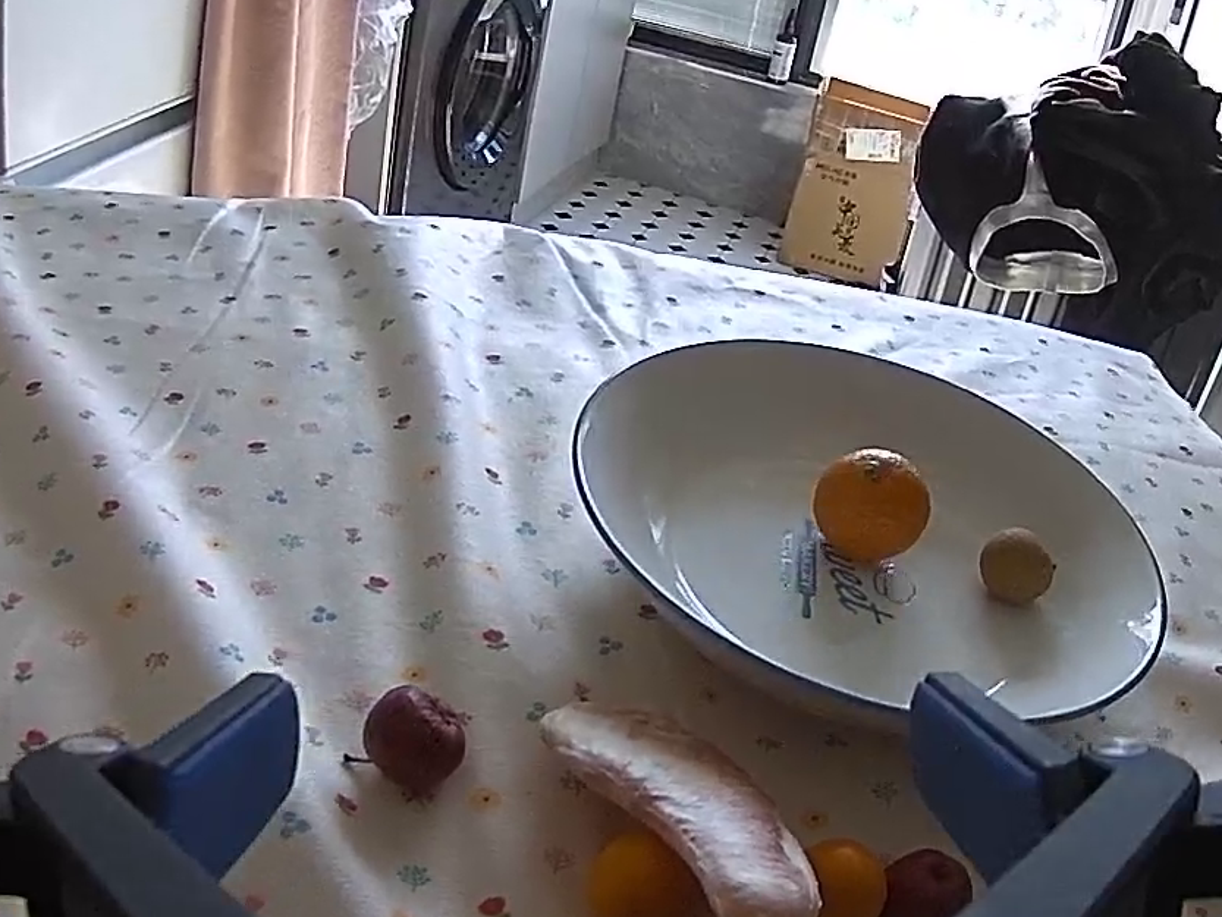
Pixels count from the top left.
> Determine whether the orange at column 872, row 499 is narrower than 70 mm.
Yes
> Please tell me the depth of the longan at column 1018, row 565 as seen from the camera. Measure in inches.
14.4 in
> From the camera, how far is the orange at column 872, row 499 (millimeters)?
371 mm
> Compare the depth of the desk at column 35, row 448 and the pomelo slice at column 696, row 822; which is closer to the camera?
The pomelo slice
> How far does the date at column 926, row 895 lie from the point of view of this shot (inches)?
9.6 in
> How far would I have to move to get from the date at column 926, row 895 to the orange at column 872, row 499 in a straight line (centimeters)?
15.6 cm
